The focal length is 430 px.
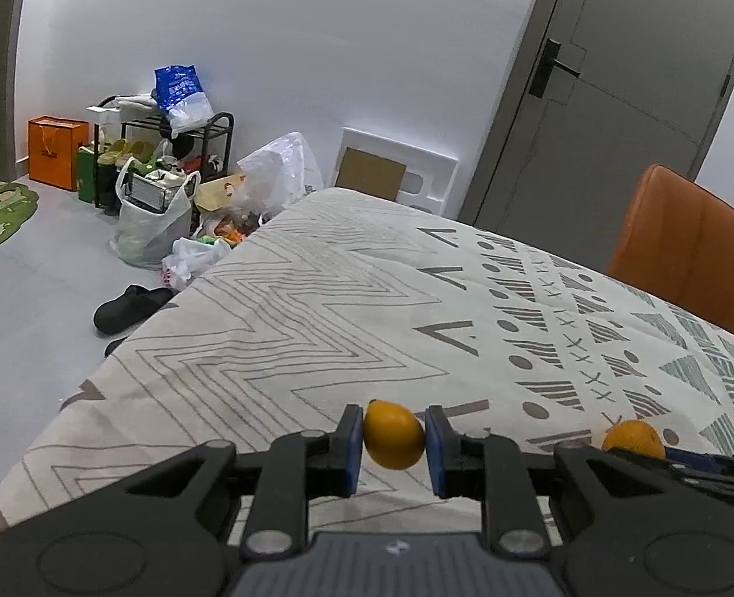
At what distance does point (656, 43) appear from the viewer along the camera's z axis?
1.149 meters

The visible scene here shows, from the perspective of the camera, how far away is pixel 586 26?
120.0 cm

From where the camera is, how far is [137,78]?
62.43 inches

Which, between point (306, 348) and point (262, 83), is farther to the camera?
point (262, 83)

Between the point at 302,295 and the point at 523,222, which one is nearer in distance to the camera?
the point at 302,295

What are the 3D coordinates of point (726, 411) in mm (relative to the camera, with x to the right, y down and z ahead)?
(332, 102, 286)

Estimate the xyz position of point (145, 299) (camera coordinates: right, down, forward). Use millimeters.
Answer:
(-705, -1, 1242)

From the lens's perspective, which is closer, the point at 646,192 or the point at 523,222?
the point at 646,192

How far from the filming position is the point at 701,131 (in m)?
1.259

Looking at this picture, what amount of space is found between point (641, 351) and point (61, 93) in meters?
2.563

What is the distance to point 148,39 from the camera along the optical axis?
1.492 meters

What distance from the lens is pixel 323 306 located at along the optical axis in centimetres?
28.4

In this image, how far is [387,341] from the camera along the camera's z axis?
26.6 cm

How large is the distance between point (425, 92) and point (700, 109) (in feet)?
3.734

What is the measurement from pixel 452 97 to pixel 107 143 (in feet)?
4.961

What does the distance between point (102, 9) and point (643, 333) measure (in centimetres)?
235.5

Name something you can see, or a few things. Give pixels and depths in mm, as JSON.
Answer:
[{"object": "lemon", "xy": [393, 434], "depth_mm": 128}]

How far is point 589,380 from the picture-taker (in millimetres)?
278
